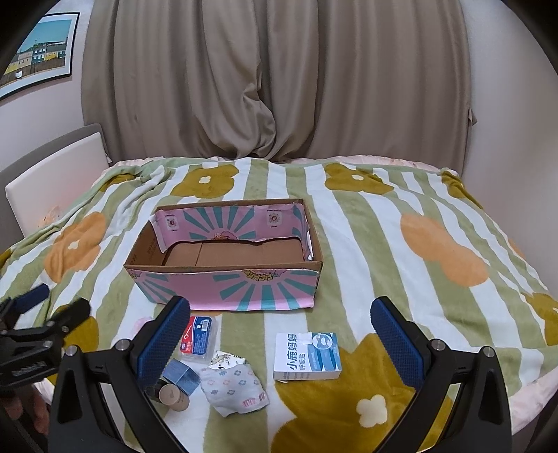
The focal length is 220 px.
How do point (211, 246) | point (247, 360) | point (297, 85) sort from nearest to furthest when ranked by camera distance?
point (247, 360)
point (211, 246)
point (297, 85)

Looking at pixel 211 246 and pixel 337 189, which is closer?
pixel 211 246

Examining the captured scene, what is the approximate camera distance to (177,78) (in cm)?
74.5

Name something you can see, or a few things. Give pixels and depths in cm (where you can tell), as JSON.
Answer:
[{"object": "bed blanket", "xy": [384, 244], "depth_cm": 43.2}, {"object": "pink cardboard box", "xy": [223, 265]}]

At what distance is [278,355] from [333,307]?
0.469 ft

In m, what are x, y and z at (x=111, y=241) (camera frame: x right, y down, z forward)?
(-0.503, 0.010, 0.496)

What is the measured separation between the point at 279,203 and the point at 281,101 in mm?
651

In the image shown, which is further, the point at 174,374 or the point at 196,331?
the point at 196,331

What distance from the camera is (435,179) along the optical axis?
0.735 meters

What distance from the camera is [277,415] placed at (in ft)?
0.610

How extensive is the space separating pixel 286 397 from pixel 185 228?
380mm

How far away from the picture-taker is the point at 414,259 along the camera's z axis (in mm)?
391

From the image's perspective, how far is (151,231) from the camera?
378 millimetres

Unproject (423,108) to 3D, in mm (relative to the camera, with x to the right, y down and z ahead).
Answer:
(739, -666, 762)

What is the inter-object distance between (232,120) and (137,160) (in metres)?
0.553

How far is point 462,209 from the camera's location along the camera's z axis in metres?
0.545

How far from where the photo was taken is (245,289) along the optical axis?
31.3cm

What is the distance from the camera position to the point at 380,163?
85.0cm
